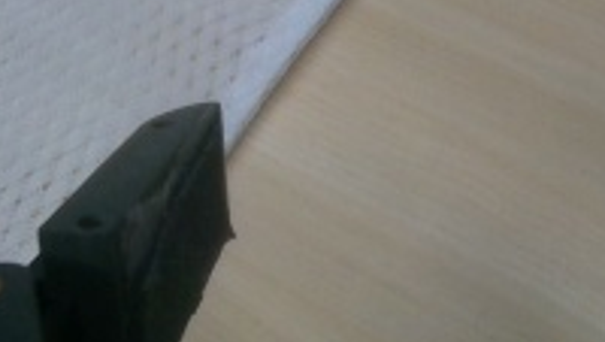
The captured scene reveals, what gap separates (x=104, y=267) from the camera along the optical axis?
0.069 m

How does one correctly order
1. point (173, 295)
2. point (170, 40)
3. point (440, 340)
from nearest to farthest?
point (173, 295) < point (440, 340) < point (170, 40)

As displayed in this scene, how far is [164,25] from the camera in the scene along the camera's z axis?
18.6 cm

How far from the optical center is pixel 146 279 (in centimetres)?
7.3

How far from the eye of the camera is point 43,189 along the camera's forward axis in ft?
0.574

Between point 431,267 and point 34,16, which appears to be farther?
point 34,16

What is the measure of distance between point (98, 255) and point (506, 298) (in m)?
0.105

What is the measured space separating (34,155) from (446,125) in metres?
0.106

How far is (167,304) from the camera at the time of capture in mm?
79

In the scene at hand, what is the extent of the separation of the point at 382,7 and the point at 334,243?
0.066 m

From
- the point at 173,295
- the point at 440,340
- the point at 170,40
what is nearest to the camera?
the point at 173,295

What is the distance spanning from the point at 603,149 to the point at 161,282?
0.120m

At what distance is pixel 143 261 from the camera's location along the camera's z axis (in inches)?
2.86

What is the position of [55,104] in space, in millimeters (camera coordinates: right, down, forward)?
(-65, -18, 183)

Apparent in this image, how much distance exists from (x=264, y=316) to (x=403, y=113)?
2.33 inches

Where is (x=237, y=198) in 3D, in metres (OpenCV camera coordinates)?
(-0.015, 0.006, 0.167)

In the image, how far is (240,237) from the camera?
0.163m

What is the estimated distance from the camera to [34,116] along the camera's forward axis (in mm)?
183

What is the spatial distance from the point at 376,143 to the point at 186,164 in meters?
0.088

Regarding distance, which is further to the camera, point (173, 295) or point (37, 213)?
point (37, 213)

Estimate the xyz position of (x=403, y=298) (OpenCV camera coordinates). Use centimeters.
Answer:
(2.3, 2.9, 15.2)

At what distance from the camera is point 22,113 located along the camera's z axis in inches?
7.23
